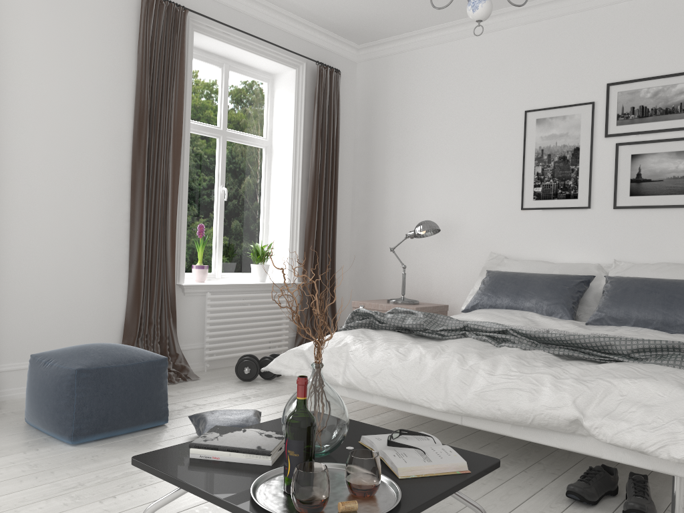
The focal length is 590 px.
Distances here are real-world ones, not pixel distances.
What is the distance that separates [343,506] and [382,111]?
4803mm

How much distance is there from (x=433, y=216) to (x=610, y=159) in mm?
1568

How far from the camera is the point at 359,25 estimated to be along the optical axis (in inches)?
212

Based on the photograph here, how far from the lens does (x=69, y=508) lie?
2.12 meters

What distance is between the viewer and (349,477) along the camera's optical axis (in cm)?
154

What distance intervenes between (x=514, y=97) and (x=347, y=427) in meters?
3.86

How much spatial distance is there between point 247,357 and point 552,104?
10.1 ft

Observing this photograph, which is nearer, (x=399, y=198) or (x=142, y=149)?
(x=142, y=149)

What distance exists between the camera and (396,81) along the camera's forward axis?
5679mm

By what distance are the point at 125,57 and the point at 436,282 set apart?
3112mm

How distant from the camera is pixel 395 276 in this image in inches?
222

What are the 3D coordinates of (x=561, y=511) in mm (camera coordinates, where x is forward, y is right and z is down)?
(2248, 833, 970)

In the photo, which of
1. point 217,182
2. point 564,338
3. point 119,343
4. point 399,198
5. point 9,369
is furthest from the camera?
point 399,198

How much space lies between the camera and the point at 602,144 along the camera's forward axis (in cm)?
446

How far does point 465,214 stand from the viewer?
5.17 metres

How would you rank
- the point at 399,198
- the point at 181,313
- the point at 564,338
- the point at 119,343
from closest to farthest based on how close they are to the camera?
the point at 564,338 → the point at 119,343 → the point at 181,313 → the point at 399,198

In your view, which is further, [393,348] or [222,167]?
[222,167]

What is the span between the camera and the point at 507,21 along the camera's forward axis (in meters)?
4.94

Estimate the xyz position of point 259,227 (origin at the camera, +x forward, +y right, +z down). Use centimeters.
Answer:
(553, -77, -27)

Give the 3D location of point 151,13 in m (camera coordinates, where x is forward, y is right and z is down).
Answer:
(4.11, -1.32, -1.69)

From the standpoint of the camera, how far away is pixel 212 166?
5.10m

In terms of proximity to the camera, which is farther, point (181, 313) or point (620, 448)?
point (181, 313)

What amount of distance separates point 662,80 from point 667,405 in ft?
9.73
